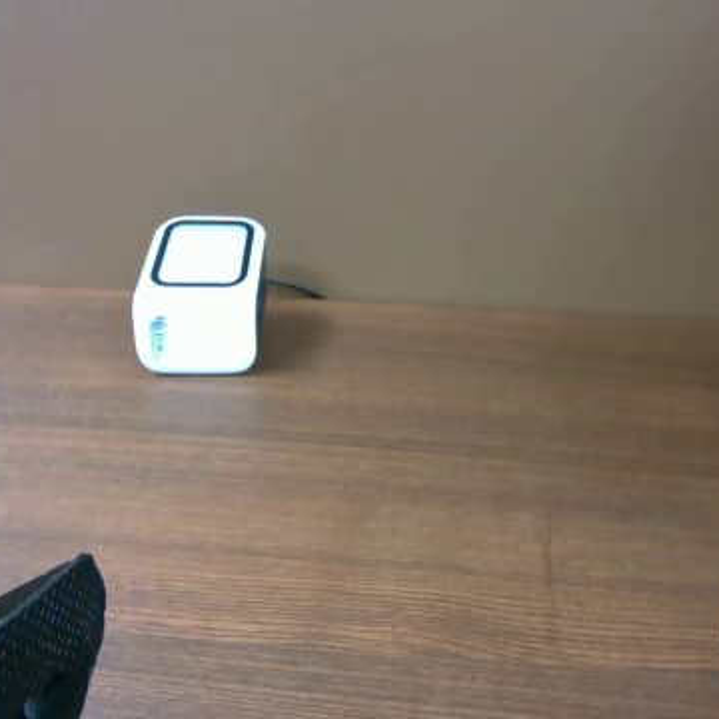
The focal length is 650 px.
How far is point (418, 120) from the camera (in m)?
0.556
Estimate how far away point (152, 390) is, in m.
0.472
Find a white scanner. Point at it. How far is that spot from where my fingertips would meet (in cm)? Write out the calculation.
Where the fingertips would meet: at (415, 595), depth ≈ 9.5 cm
White scanner: at (198, 290), depth ≈ 47.9 cm
Ahead = object depth - fingertip depth = 47.9 - 9.5 = 38.4 cm
Right of the fingertips ≈ -16.2 cm
Down from the fingertips ≈ -8.4 cm
Straight-line distance = √(ahead² + right² + down²) = √(38.4² + (-16.2)² + (-8.4)²) = 42.5 cm
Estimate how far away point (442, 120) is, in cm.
55.5
